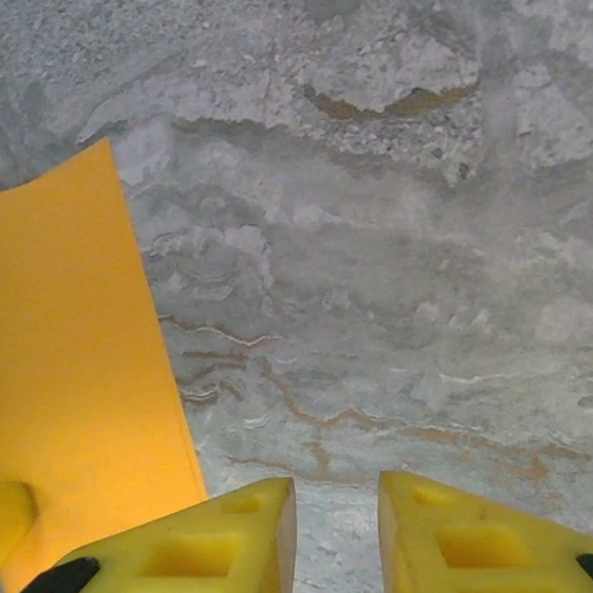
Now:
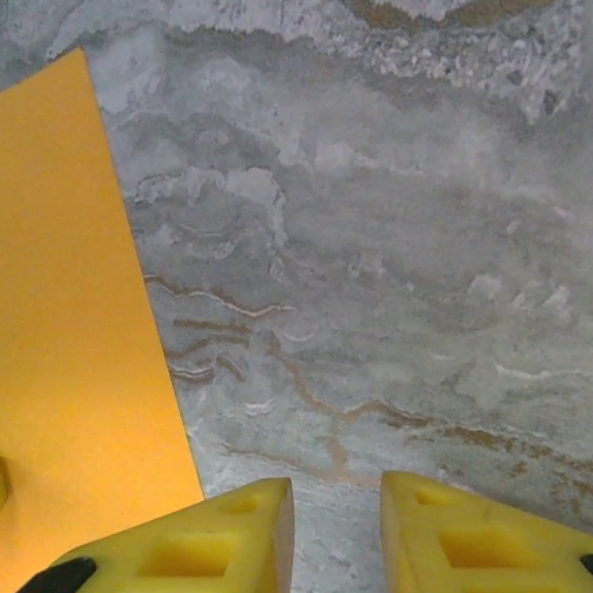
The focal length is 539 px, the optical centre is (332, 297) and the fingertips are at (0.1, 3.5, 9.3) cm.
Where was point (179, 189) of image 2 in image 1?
[186, 244]
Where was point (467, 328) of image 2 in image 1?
[415, 345]
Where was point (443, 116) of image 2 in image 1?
[388, 182]
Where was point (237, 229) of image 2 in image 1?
[233, 274]
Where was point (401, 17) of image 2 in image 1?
[352, 110]
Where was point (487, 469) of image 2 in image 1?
[440, 460]
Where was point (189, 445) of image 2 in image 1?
[198, 459]
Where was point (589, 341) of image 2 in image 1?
[507, 351]
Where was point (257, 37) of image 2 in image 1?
[246, 125]
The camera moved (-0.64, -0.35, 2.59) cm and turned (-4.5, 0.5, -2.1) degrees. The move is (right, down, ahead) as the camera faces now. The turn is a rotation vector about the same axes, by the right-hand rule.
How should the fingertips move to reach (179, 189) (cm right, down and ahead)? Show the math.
In image 1: (186, 244)
Lens distortion: small
Corrected for the turn = (186, 244) rotated by (4.5, -0.5, 2.1) degrees = (182, 195)
Parallax in y = 195 - 189 = 6 px, too small to triangulate
Depth by eye ≈ 12.0 cm
Right of the camera = (x - centre x) * depth / focal length = (179 - 332) * 12.0 / 539 = -3.4 cm
Down from the camera = (y - centre y) * depth / focal length = (189 - 297) * 12.0 / 539 = -2.4 cm
From the fingertips = (right, down, depth) - fingertips = (-3.4, -2.4, 12.0) - (0.1, 3.5, 9.3) = (-3.5, -5.9, 2.7) cm
Between the fingers? no
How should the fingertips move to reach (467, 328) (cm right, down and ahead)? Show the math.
In image 1: (415, 345)
Lens distortion: small
Corrected for the turn = (415, 345) rotated by (4.5, -0.5, 2.1) degrees = (409, 305)
Parallax in x = 409 - 467 = -58 px
Pixels from centre = 409 - 332 = 77 px
Depth = (focal length * move right - pixels from centre * move ahead) / parallax = (539 * (-0.64) - 77 * 2.59) / (-58) = (-344.96 - 199.43) / (-58) = -544.39 / (-58) = 9.4 cm
Right of the camera = (x - centre x) * depth / focal length = (467 - 332) * 9.4 / 539 = 2.4 cm
Down from the camera = (y - centre y) * depth / focal length = (328 - 297) * 9.4 / 539 = 0.5 cm
From the fingertips = (right, down, depth) - fingertips = (2.4, 0.5, 9.4) - (0.1, 3.5, 9.3) = (2.3, -3.0, 0.1) cm
Between the fingers? no
